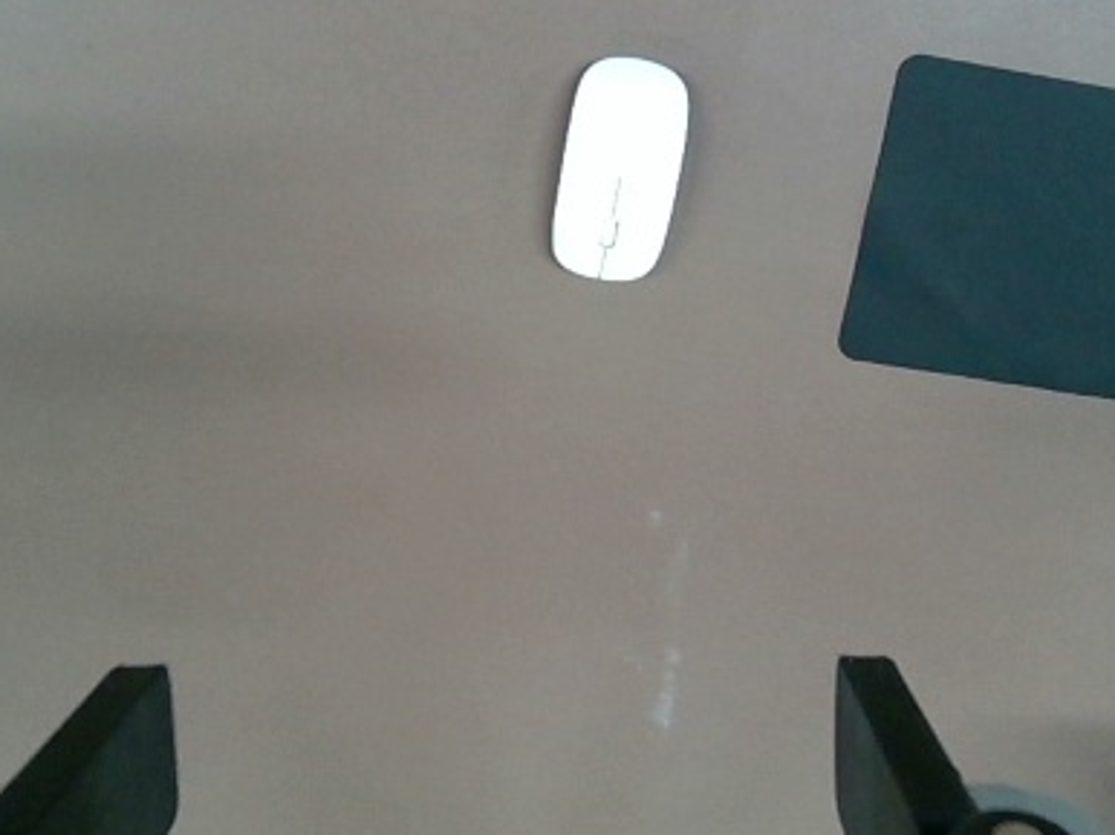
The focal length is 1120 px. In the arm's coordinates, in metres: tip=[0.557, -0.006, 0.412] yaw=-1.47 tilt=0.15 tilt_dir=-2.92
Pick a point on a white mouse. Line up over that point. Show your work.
White mouse: at (625, 137)
Going straight down, the gripper lands at: (545, 187)
Gap right in the image ~ 0.041 m
Gap up in the image ~ 0.027 m
Image right, in the arm's axes = (cos(yaw), sin(yaw)) = (cos(-1.47), sin(-1.47)) = (0.101, -0.995)
Image up, in the arm's axes = (-sin(yaw), cos(yaw)) = (0.995, 0.101)
Move = gap right * image right + gap up * image up = 0.041 * (0.101, -0.995) + 0.027 * (0.995, 0.101) = (0.031, -0.038) m
Target = tip + move = (0.557, -0.006) + (0.031, -0.038) = (0.588, -0.044) m
Distance to move = sqrt(0.031**2 + (-0.038)**2) = 0.049 m
Lined up already (within 0.02 m)? 0.049 >= 0.02, so no
